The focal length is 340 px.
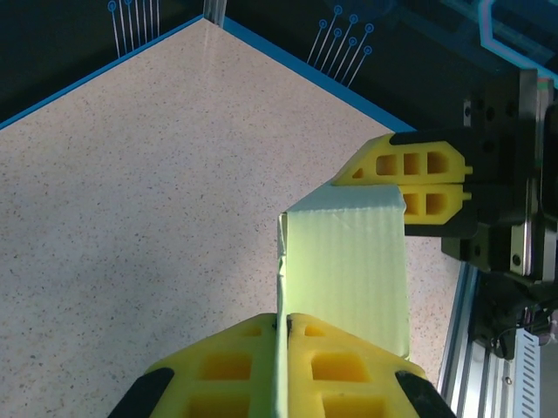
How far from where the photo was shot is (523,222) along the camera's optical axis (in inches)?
6.24

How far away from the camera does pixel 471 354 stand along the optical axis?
48.9 centimetres

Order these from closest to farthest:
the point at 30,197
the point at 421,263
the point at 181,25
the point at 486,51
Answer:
1. the point at 30,197
2. the point at 421,263
3. the point at 486,51
4. the point at 181,25

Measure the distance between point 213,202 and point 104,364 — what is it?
24.7 centimetres

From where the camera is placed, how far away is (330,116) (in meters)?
0.70

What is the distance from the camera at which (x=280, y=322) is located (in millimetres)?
76

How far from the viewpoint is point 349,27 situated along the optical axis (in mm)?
691

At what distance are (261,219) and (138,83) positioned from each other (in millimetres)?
337

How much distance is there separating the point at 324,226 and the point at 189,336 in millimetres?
340

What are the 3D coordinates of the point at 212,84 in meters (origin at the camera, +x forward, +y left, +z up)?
(0.649, 0.128, 0.237)

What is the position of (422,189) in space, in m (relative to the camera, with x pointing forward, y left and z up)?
(0.163, -0.069, 0.009)

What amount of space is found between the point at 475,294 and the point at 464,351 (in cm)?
10.2

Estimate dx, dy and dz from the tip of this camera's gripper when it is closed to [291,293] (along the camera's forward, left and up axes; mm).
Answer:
(26, -3, 5)

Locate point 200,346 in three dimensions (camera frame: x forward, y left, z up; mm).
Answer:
(71, 16, -29)

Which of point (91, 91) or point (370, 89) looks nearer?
point (91, 91)

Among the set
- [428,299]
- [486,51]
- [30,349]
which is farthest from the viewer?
[486,51]

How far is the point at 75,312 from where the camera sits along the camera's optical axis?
0.38 m

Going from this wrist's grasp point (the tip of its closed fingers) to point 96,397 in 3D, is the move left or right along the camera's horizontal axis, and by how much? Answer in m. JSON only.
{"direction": "left", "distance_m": 0.190}

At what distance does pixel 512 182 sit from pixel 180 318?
37.2 centimetres

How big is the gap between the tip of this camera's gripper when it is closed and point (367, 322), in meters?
0.04

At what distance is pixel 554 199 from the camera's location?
6.13 inches

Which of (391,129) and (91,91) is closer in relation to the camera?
(91,91)

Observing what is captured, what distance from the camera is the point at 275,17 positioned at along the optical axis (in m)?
0.75

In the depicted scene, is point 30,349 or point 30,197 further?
point 30,197

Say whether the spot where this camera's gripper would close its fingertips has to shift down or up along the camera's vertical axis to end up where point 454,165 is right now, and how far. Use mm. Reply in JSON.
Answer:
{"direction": "up", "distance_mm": 55}

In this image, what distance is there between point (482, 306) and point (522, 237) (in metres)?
0.44

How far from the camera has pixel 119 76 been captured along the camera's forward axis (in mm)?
595
